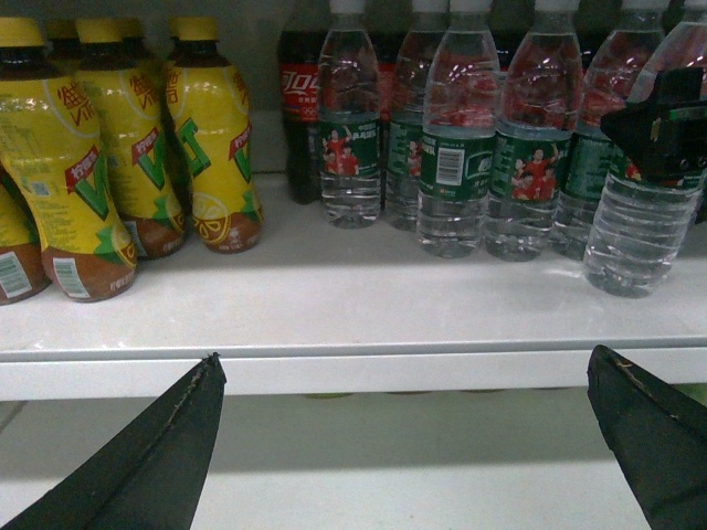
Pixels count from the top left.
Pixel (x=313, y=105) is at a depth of four hundred seventy millimetres.
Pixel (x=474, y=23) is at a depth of three hundred forty-eight millimetres.
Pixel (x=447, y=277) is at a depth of four hundred six millimetres.
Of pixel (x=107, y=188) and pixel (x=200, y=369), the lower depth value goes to pixel (x=200, y=369).
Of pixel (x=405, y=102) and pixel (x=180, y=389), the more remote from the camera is pixel (x=405, y=102).
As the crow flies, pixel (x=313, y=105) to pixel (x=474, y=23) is one hundred eighty-eight millimetres.
